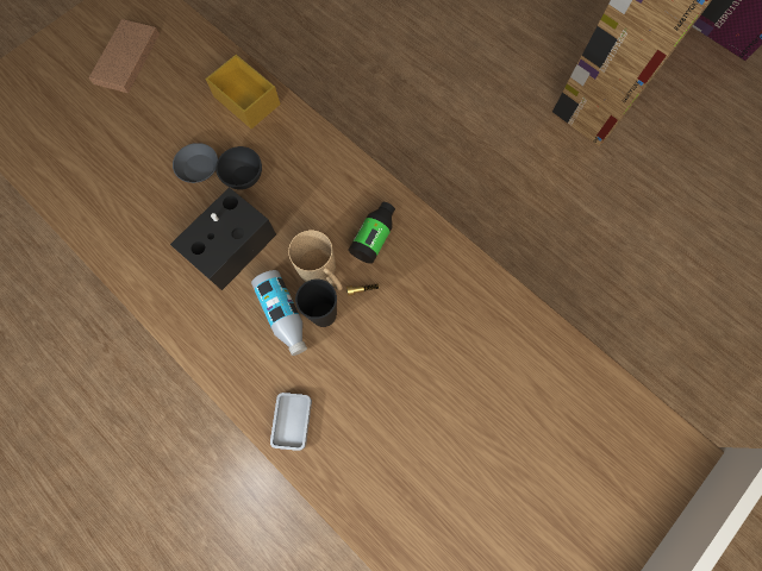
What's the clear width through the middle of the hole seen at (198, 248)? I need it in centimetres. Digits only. 2.5
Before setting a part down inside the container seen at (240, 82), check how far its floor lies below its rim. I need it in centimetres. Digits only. 5.3
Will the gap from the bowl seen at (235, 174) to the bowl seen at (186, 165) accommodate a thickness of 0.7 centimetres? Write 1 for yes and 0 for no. 1
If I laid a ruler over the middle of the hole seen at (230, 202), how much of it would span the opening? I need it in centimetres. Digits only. 2.9
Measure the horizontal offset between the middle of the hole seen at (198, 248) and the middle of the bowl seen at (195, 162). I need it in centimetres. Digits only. 20.9
